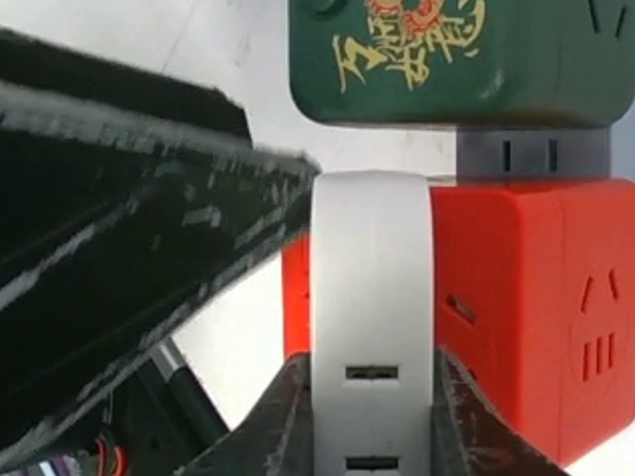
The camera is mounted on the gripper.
The red plastic cube socket located at <545, 304> has a depth from the camera of 152 mm.
As far as I can tell, the white rounded plastic plug located at <370, 262> is 119 mm from the camera.
The spot at pixel <565, 250> lies at roughly 157 mm from the camera.
The distance between the lens and the spot at pixel <288, 448> is 98 mm.
In the real scene, the red plastic cube socket located at <545, 304> and the white rounded plastic plug located at <370, 262> are separated by 48 mm, point to point.
